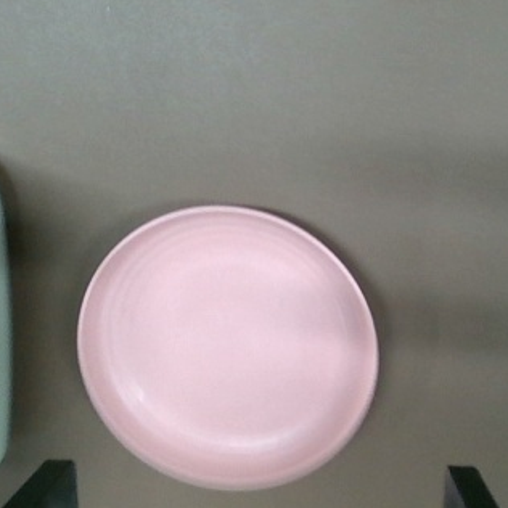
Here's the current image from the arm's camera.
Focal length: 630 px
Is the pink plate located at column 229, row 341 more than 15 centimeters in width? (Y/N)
Y
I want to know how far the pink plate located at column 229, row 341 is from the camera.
Looks like 43.0 centimeters.
